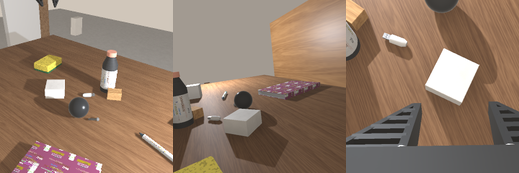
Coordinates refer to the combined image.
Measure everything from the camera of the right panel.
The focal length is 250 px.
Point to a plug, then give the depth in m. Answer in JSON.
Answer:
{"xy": [395, 40], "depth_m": 0.388}

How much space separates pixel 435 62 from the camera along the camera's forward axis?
39.3 centimetres

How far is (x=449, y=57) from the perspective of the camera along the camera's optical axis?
0.360 meters

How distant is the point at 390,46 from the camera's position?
0.398m

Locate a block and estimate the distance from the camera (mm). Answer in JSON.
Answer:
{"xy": [452, 76], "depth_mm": 354}

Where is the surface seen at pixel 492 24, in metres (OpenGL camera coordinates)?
(0.101, 0.104, -0.406)

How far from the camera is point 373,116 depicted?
1.231 feet

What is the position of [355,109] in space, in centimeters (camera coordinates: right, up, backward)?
(-11.6, -3.5, -37.7)

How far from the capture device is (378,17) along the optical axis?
1.338ft

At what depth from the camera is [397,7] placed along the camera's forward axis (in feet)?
1.350

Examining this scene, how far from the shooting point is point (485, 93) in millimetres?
382

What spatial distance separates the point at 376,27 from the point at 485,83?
19.7 cm

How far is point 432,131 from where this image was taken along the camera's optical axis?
0.371 m
